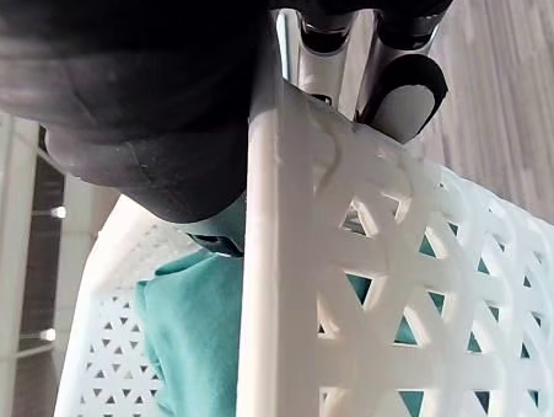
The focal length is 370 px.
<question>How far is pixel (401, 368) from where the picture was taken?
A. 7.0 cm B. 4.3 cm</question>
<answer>A. 7.0 cm</answer>
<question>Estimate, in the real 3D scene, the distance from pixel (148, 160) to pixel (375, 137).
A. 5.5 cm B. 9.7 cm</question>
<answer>A. 5.5 cm</answer>
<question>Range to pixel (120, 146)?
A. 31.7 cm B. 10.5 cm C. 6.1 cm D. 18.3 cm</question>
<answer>C. 6.1 cm</answer>
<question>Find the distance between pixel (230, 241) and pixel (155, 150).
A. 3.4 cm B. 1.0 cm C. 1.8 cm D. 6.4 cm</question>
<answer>A. 3.4 cm</answer>
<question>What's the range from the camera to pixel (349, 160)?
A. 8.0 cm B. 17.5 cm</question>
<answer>A. 8.0 cm</answer>
